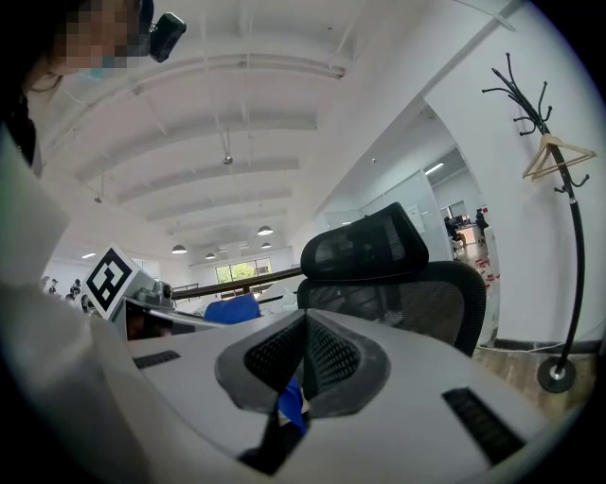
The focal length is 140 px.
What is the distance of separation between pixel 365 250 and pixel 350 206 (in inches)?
178.85

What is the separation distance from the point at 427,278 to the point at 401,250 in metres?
0.082

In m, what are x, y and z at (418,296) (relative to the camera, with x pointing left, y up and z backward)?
(-0.228, -0.113, -0.239)

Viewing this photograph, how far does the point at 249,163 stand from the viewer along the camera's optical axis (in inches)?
121.41

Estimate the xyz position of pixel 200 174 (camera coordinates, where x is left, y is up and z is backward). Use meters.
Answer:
(2.677, 1.676, -2.917)

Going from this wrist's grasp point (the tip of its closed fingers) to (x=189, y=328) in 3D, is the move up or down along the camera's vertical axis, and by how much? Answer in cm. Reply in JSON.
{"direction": "down", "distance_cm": 3.1}

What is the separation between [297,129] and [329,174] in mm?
1099

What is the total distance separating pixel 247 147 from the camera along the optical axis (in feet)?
8.730

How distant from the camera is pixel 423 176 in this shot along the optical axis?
2385mm

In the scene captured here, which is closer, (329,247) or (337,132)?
(329,247)

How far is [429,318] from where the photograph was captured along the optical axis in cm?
21.2

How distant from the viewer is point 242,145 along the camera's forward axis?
2.534 m

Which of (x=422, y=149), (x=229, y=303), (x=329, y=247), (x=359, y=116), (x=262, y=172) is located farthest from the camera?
(x=262, y=172)

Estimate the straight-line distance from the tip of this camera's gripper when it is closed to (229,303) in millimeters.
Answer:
103

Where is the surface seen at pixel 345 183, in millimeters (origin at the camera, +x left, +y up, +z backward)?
(-643, 976, -2301)

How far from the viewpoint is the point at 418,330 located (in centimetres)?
22.2

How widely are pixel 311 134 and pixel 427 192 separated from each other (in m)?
2.743

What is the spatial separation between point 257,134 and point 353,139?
6.341 feet

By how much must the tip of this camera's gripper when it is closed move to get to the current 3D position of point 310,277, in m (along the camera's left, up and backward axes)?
(-0.016, -0.064, -0.345)

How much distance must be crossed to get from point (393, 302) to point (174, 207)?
5693 millimetres

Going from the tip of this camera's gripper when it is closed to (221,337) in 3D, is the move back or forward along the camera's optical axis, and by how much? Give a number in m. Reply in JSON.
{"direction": "back", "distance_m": 0.052}

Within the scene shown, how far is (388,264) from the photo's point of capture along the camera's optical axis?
0.912ft

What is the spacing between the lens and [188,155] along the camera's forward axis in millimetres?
2270

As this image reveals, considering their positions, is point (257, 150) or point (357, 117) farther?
point (257, 150)

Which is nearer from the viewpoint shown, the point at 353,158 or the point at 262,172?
the point at 353,158

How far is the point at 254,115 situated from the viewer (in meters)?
1.947

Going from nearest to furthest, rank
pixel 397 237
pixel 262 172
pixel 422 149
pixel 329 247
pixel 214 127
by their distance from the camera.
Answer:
1. pixel 397 237
2. pixel 329 247
3. pixel 214 127
4. pixel 422 149
5. pixel 262 172
